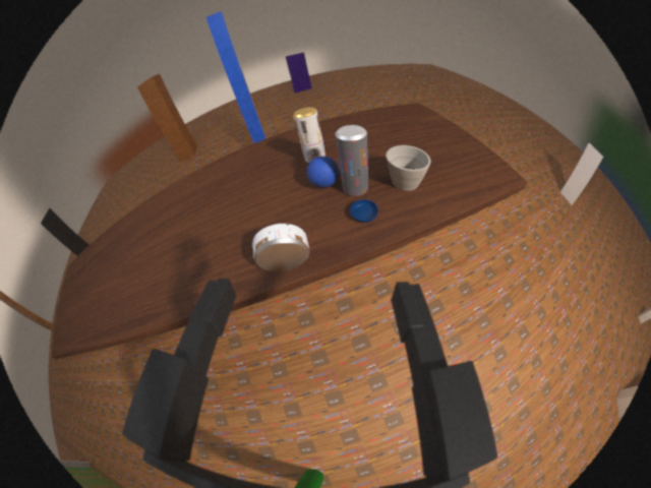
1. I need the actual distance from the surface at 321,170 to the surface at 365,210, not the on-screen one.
11.4 cm
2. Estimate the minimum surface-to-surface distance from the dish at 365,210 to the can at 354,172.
2.2 cm
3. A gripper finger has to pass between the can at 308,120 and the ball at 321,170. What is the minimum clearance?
4.9 cm
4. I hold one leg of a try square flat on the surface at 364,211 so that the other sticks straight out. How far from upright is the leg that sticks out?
0°
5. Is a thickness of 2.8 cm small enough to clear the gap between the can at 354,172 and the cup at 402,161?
yes
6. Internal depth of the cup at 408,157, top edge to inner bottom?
5.9 cm
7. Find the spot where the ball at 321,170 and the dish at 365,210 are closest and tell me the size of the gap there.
6.6 cm
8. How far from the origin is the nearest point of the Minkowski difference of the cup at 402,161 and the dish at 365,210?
6.9 cm
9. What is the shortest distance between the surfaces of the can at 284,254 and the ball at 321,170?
13.1 cm
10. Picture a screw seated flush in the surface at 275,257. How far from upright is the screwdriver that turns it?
90°
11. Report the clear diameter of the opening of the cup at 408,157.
8.2 cm
